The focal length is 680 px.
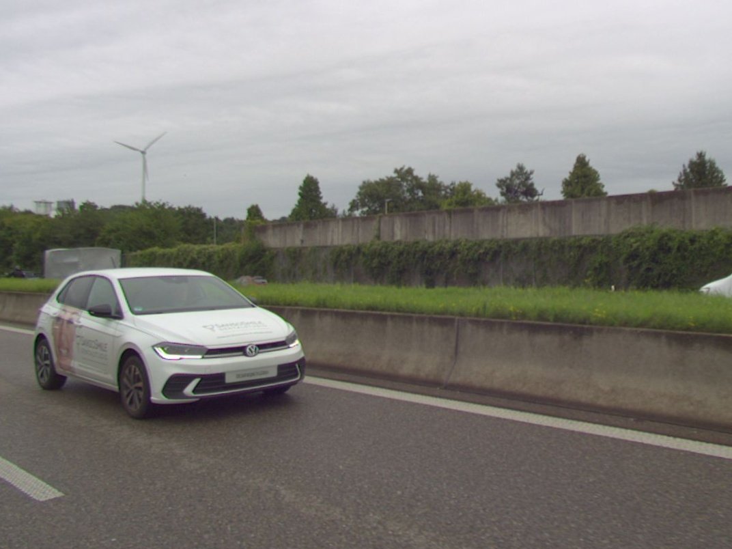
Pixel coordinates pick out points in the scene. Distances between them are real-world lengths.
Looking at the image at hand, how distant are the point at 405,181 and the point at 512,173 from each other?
590 inches

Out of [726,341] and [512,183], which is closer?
[726,341]

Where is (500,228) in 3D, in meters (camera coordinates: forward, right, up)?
(44.08, 8.93, 2.94)

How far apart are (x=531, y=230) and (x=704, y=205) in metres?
11.2

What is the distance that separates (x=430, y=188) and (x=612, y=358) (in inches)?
2771

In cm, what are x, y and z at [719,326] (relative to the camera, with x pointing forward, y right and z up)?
(589, 323, -46)

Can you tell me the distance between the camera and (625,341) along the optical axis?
6395mm

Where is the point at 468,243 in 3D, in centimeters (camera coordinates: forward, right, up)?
(4531, 697, 204)

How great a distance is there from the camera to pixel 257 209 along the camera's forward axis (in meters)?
74.1

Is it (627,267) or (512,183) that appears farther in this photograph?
(512,183)

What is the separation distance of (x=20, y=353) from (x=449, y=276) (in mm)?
38774

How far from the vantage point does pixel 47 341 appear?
8.93m

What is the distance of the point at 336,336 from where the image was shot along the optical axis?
31.9 feet

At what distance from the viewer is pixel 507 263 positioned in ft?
141

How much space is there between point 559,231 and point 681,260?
829cm

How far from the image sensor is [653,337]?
6181 millimetres

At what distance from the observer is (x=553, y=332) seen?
7048 millimetres

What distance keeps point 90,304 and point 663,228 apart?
107 ft

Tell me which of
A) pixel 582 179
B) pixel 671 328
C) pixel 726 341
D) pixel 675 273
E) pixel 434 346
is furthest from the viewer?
pixel 582 179

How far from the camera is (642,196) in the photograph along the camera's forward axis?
3642cm

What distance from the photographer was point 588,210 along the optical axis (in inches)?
1538

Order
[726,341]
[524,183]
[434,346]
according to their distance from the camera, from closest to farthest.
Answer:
[726,341]
[434,346]
[524,183]

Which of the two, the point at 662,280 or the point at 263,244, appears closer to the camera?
the point at 662,280
